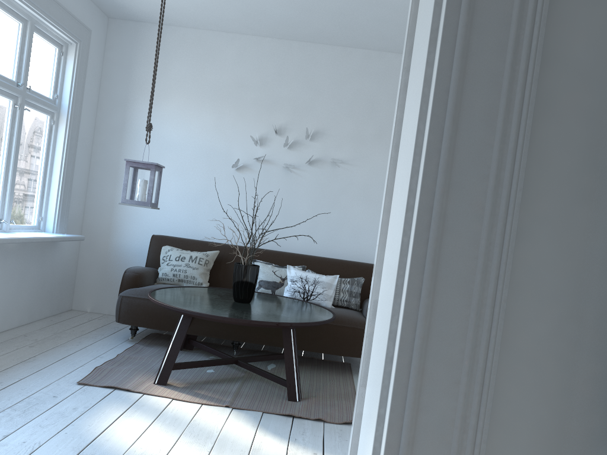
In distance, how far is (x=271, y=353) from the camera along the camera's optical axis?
4358 mm

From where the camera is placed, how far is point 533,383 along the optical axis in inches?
38.3

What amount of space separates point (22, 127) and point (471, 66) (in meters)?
3.96

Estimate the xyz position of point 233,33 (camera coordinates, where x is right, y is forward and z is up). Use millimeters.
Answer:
(-663, 4962, 1924)

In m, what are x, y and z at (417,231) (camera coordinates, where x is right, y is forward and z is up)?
(0.20, 0.93, 0.01)

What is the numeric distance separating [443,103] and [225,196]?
13.7 ft

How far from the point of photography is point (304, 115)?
495 cm

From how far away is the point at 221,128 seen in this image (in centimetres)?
498

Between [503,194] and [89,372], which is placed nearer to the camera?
[503,194]

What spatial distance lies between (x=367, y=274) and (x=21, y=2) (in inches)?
132

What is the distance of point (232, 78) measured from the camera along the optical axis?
16.3ft

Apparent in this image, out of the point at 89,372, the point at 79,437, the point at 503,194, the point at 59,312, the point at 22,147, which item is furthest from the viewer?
the point at 59,312

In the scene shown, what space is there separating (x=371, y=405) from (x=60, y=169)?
4094 mm

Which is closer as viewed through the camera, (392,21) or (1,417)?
(1,417)

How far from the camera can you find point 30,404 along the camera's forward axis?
2673 mm

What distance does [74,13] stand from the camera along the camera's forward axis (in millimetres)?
4373

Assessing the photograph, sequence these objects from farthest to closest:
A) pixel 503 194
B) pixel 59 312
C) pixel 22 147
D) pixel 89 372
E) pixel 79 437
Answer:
pixel 59 312
pixel 22 147
pixel 89 372
pixel 79 437
pixel 503 194

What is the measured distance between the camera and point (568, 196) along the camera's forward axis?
97cm

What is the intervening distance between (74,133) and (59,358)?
2.01 m

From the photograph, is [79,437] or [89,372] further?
[89,372]

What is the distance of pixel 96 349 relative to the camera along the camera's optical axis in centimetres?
381

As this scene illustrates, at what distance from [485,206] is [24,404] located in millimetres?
2630

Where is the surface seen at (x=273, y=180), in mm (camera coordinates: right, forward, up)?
(-283, 4968, 531)
